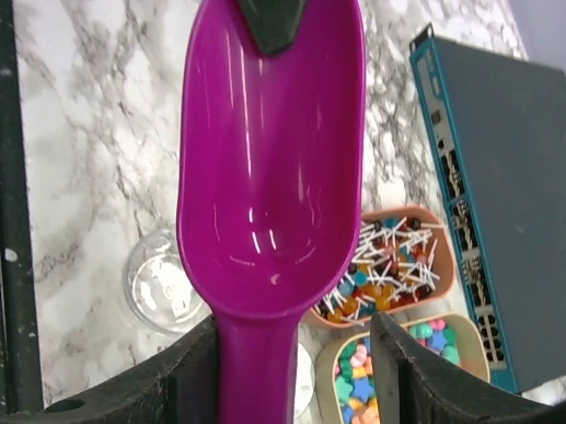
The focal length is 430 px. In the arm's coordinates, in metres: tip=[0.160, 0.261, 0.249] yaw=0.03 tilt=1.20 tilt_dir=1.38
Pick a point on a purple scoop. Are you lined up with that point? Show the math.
Purple scoop: pixel (270, 136)
Going straight down, the gripper lands at: (172, 361)
Offset right in the image ≈ -0.018 m (as if seen from straight overhead; perspective puts the point's pixel right of the landing spot)
Offset up in the image ≈ 0.061 m
Image right, in the arm's axes = (cos(yaw), sin(yaw)) = (cos(0.03), sin(0.03)) = (1.000, 0.030)
Image up, in the arm's axes = (-sin(yaw), cos(yaw)) = (-0.030, 1.000)
Move = offset right × image right + offset up × image up = -0.018 × (1.000, 0.030) + 0.061 × (-0.030, 1.000) = (-0.020, 0.060) m
New position = tip + move = (0.160, 0.261) + (-0.020, 0.060) = (0.140, 0.321) m
Length of the move = √((-0.020)² + 0.060²) = 0.063 m
Lined up (within 0.02 m)? 0.063 ≥ 0.02, so no
